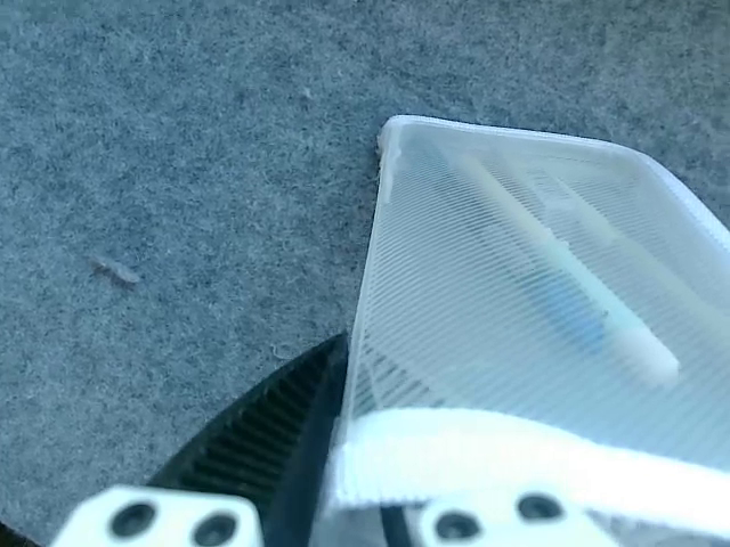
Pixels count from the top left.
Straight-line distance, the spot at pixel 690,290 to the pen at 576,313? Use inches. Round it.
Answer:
2
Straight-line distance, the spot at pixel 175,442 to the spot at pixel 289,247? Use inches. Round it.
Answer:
4
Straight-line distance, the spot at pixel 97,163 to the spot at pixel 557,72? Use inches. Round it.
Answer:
9
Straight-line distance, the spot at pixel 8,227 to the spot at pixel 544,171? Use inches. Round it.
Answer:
10
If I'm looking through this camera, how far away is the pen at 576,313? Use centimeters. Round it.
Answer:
22
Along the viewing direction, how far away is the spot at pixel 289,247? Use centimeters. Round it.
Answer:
26
